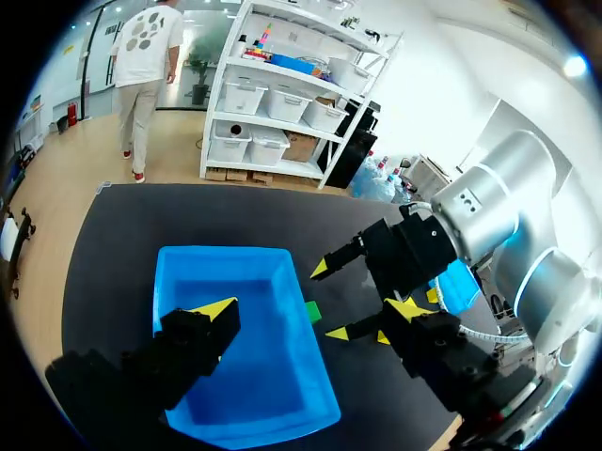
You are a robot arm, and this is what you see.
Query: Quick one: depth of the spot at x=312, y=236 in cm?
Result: 40.1
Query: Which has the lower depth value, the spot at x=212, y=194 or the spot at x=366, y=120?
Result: spot at x=212, y=194
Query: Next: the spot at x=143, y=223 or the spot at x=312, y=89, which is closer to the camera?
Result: spot at x=143, y=223
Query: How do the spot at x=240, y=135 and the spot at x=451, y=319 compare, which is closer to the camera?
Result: spot at x=451, y=319
